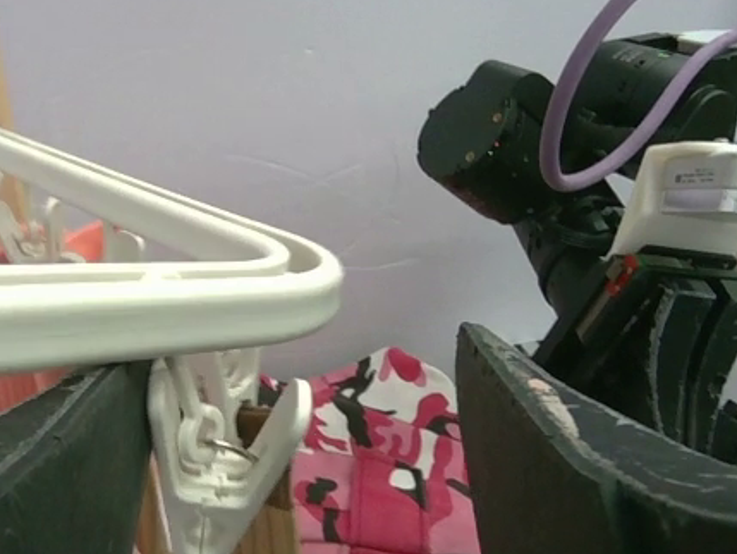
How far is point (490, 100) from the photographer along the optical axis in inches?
14.06

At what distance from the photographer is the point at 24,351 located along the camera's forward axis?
114mm

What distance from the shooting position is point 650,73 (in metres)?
0.383

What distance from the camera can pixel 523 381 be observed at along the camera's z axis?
112 millimetres

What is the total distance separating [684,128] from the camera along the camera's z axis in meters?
0.375

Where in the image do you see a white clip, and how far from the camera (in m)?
[220,467], 0.151 m

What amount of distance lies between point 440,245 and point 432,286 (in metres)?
0.049

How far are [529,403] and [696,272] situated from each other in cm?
25.5

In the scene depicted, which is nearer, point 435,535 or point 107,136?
point 435,535

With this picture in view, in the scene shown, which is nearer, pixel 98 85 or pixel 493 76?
pixel 493 76

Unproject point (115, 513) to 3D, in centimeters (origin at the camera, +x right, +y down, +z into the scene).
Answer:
(-3.8, 3.5, 11.0)

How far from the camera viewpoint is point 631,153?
1.201ft

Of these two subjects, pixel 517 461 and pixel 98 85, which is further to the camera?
pixel 98 85

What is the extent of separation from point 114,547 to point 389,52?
0.642 metres

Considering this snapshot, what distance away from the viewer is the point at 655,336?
32.2 cm

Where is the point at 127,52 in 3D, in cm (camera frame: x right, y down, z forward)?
(-21.0, -19.6, 62.7)

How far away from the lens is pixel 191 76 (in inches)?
25.67
